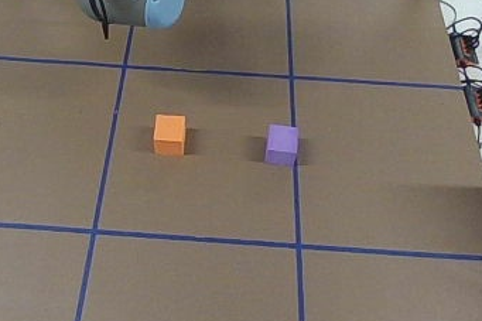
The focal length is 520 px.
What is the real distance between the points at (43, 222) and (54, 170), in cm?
11.2
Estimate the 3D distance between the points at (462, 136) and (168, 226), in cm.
67.0
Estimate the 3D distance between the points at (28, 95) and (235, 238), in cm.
56.8
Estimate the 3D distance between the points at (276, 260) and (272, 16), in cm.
62.5
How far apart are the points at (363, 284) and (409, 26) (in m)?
0.676
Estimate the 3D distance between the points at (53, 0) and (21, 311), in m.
0.766
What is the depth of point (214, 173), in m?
1.090
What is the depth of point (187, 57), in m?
1.265
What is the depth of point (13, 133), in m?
1.144
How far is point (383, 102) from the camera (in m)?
1.194
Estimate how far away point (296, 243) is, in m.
1.005
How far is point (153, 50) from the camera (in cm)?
127.7
